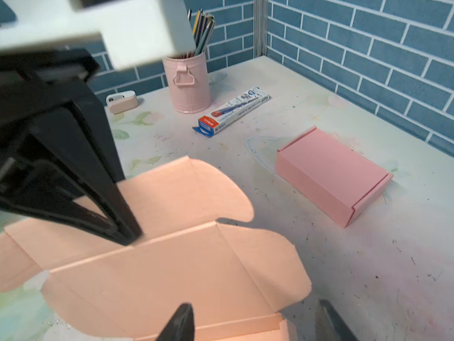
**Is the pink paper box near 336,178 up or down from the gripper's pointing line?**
Shift down.

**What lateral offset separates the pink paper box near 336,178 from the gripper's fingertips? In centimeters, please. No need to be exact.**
14 centimeters to the right.

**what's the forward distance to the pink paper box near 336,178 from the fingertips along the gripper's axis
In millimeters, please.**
274 millimeters along the approach axis.

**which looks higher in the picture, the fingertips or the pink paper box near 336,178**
The pink paper box near 336,178 is higher in the picture.

